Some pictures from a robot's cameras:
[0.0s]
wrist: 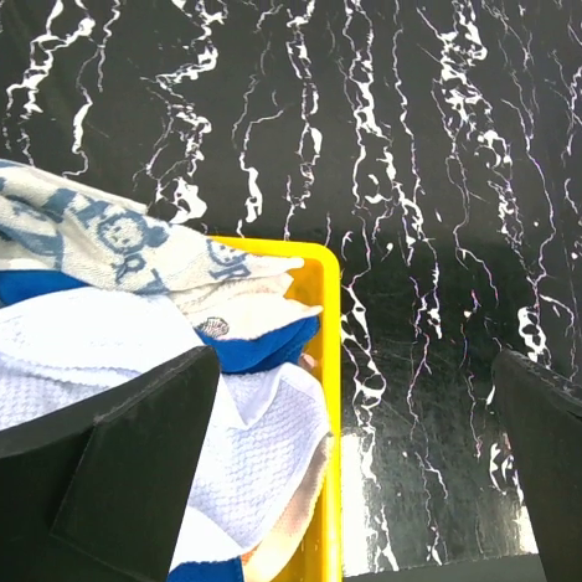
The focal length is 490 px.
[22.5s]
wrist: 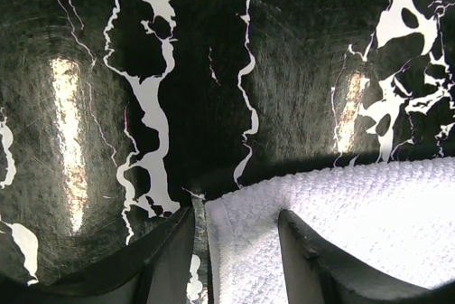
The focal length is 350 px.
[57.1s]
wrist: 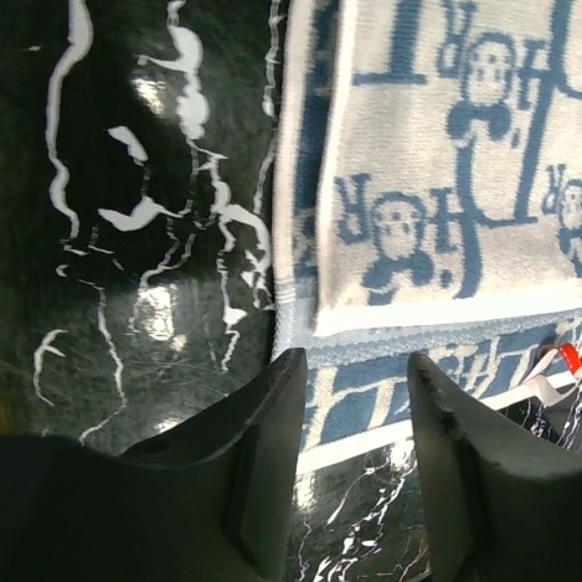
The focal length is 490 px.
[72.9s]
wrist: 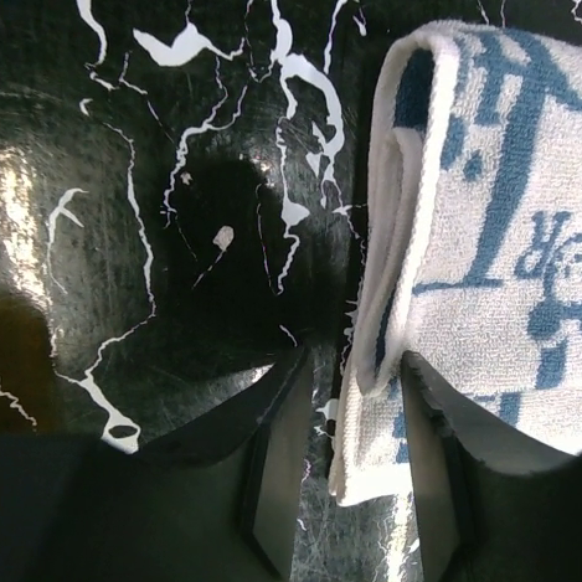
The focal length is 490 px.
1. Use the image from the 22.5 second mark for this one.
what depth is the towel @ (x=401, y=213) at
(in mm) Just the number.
168
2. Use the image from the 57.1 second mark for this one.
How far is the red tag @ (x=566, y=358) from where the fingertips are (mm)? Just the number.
219
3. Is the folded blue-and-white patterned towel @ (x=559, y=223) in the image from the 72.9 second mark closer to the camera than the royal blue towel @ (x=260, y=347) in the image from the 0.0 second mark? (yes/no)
Yes.
